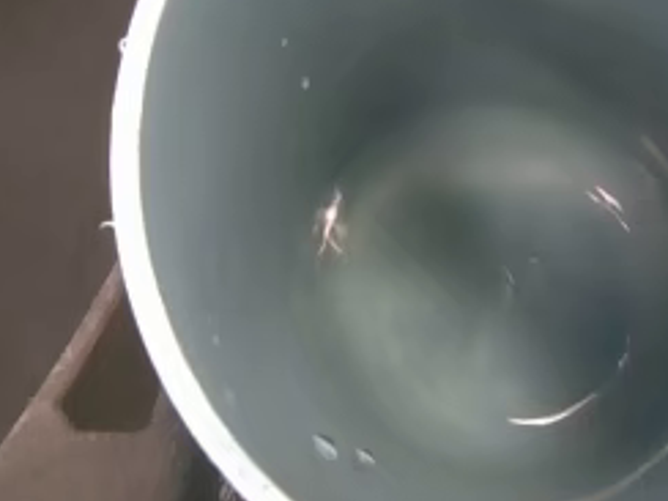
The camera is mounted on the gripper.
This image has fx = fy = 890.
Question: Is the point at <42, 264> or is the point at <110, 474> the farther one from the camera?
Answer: the point at <42, 264>

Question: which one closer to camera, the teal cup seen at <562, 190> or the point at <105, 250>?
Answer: the teal cup seen at <562, 190>

